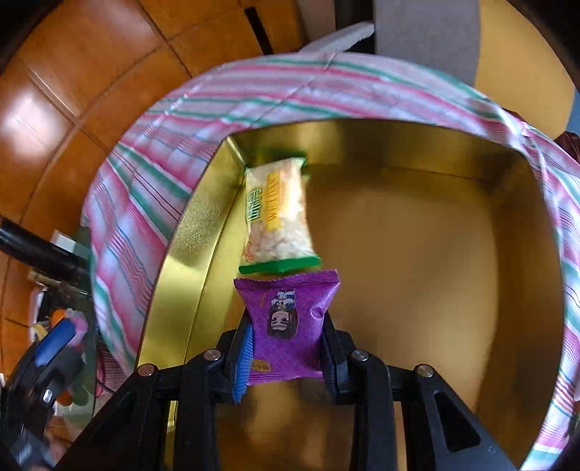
How much distance lies between the purple snack packet seen at 288,322 and the green-edged rice snack seen at 277,214, point to point? Answer: Around 8.4 cm.
How much distance separates the camera from the gold tin seen at 417,254? Answer: It's about 14.3 cm away.
Which of the purple snack packet seen at 288,322 and the green-edged rice snack seen at 277,214 is at the greater distance from the camera? Answer: Probably the green-edged rice snack.
distance from the gold tin seen at 417,254 to the spot at 170,104? Answer: Best guess: 60.8 cm.
Say which is more distant from the camera: the spot at 170,104 or the spot at 117,321. Answer: The spot at 170,104 lies farther out.
Please tell me the depth of the spot at 201,377 as seen from the camera. Answer: Maybe 6.4 cm.
Which sits further from the lens, the spot at 214,391 or the spot at 420,164? Answer: The more distant is the spot at 420,164.
Could you estimate how far the spot at 410,347 is from the camera? Answer: Looks like 12.2 cm.
